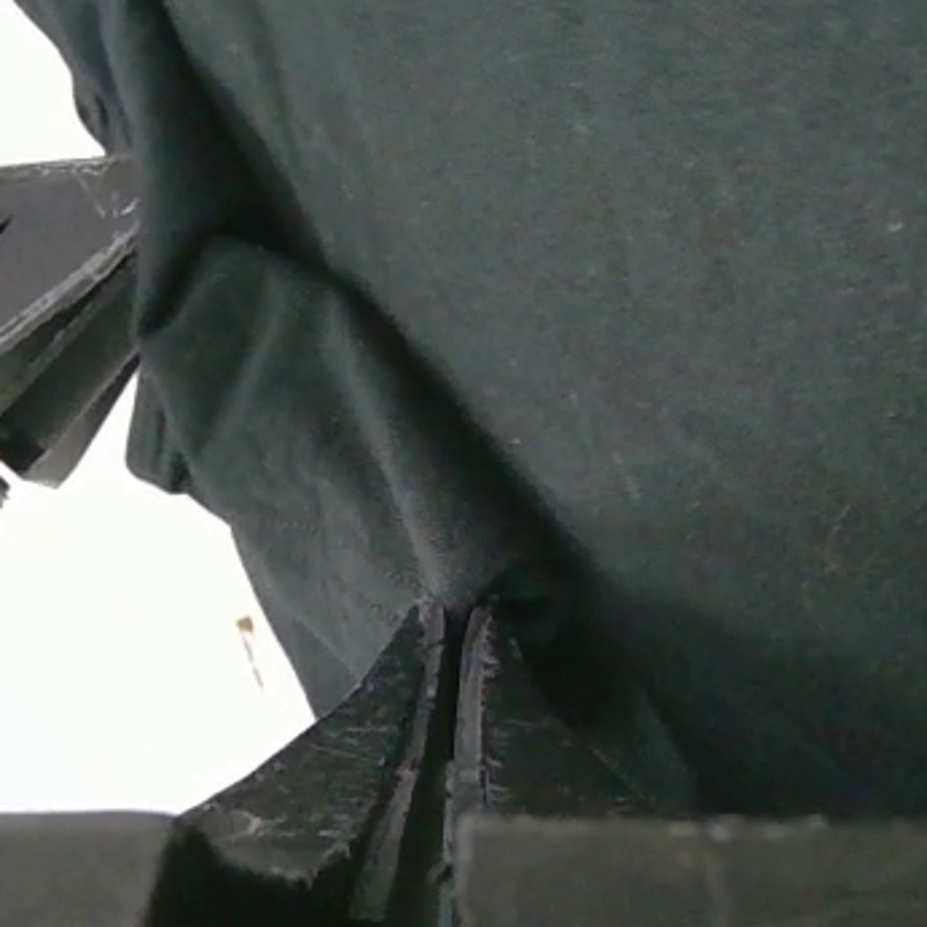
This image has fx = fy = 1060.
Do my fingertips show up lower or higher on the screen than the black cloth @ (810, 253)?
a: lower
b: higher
a
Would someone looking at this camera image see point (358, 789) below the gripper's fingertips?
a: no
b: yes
b
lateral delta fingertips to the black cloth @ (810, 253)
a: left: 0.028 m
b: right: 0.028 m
b
